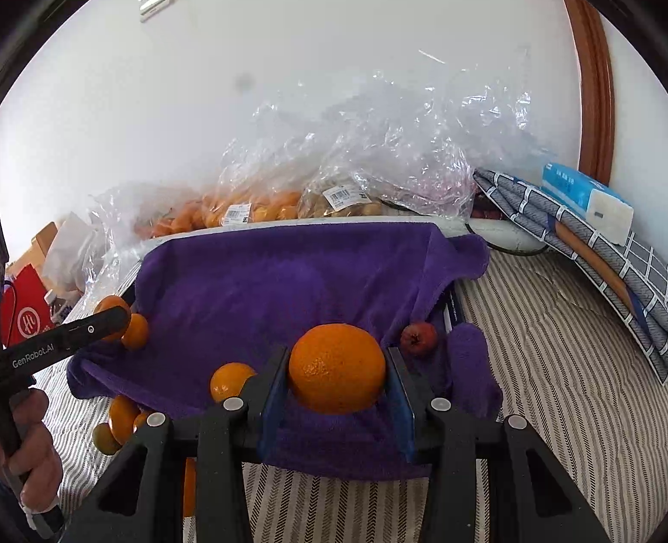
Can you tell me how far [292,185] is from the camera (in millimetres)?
370

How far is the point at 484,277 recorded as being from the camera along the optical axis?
22.6 cm

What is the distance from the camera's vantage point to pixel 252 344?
193 millimetres

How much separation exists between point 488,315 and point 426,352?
0.266 ft

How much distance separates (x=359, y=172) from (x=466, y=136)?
13.4 cm

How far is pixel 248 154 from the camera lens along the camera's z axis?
37.8cm

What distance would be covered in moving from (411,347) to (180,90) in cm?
53.1

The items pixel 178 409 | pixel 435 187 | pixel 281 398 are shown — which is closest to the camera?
pixel 281 398

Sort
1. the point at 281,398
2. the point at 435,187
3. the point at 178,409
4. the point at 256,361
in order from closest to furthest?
the point at 281,398 < the point at 178,409 < the point at 256,361 < the point at 435,187

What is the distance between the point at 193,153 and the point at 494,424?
20.77 inches

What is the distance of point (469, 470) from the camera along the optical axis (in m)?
0.044

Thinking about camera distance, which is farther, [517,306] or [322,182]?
[322,182]

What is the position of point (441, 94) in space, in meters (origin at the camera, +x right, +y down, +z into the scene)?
(0.111, -0.189, 0.217)

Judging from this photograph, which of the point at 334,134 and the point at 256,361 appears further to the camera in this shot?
the point at 334,134

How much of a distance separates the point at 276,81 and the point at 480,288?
1.319ft

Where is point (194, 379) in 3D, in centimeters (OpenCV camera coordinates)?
(-10.8, 8.1, 17.1)

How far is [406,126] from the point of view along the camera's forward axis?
28.2 centimetres

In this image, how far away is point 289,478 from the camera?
0.114 metres

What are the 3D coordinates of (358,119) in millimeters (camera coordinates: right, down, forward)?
(33, -210, 321)

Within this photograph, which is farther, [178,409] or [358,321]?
[358,321]

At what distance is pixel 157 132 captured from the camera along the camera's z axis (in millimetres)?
379

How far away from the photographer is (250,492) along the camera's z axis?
0.348 ft

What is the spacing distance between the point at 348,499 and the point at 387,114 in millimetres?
381
